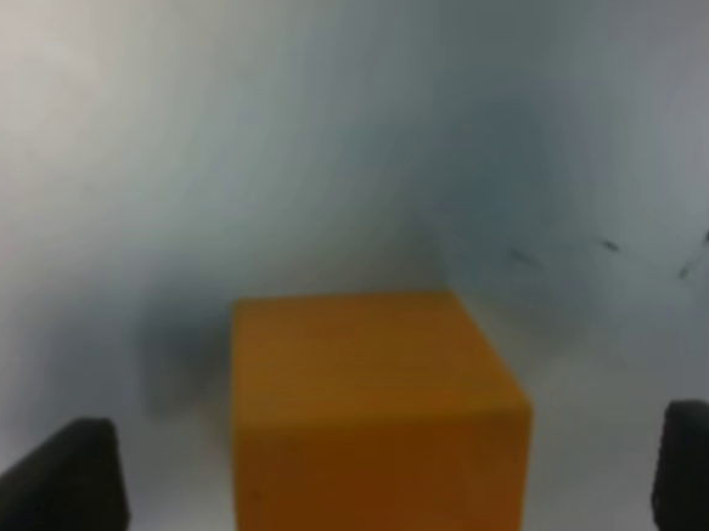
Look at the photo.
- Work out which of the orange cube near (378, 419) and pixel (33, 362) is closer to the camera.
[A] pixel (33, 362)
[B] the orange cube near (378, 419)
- B
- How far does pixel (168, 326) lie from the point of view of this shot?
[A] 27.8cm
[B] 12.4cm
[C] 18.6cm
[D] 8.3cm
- B
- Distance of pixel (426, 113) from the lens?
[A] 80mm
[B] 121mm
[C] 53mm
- B
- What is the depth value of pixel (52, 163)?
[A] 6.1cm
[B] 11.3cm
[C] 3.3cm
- B
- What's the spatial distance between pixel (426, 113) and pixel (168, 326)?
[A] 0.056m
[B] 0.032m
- A
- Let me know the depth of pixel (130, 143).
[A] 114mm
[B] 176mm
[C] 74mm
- A
